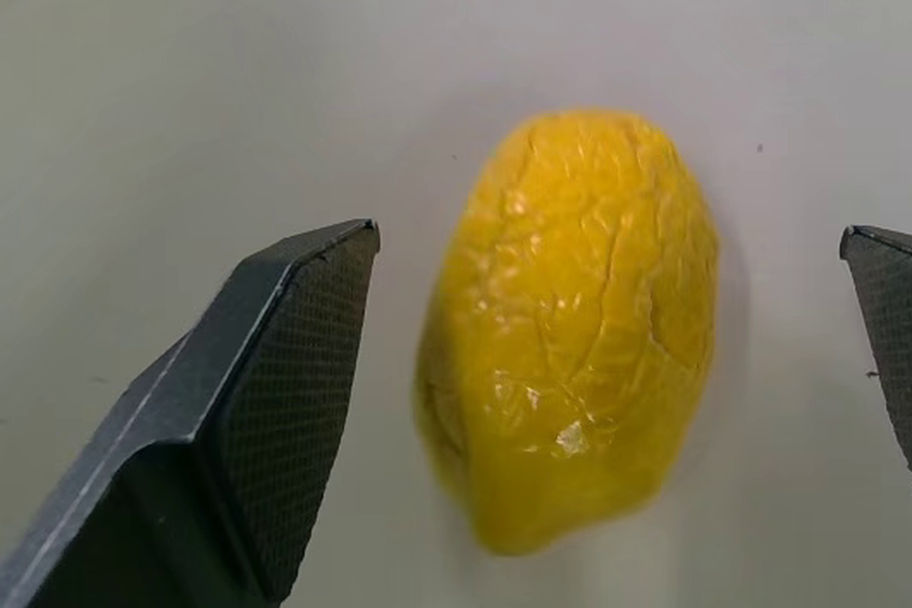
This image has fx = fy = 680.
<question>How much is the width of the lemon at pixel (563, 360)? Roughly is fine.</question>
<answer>4 centimetres</answer>
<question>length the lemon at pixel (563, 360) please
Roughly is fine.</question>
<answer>7 centimetres</answer>
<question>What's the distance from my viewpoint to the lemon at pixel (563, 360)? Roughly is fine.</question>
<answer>9 centimetres</answer>
